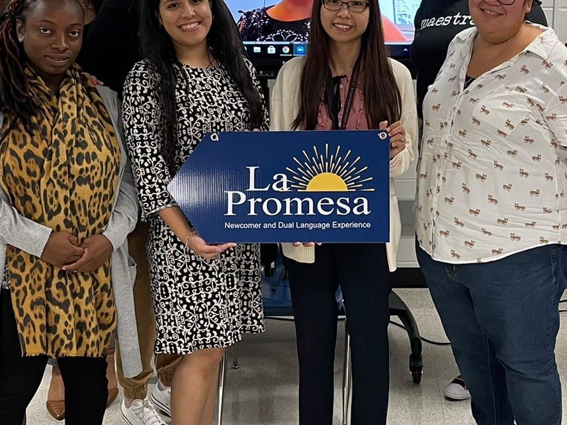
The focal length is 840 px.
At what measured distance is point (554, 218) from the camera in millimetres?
2126

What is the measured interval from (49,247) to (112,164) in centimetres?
26

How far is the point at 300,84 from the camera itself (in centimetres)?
226

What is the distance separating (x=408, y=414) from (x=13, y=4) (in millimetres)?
1905

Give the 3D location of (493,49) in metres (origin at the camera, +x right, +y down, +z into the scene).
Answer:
(0.55, -0.43, 2.14)

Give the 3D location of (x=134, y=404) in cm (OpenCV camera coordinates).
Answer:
(-51, 66, 302)

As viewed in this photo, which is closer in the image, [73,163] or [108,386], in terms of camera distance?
[73,163]

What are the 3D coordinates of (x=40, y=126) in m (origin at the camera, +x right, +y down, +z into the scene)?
(-0.60, -0.22, 2.16)

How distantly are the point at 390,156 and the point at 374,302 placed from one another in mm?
440

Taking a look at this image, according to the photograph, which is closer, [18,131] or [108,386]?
[18,131]

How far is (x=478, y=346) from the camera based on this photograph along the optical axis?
2.47m

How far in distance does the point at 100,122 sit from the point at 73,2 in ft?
1.02

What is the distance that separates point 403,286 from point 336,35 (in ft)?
7.77

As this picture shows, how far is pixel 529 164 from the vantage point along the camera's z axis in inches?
82.4

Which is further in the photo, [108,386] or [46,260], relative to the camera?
[108,386]

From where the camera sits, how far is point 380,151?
2086 millimetres

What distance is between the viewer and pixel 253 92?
233cm

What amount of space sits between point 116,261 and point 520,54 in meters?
1.20

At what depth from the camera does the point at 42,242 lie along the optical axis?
7.11ft

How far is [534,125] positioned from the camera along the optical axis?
2.06 meters

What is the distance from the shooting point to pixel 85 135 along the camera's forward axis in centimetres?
219
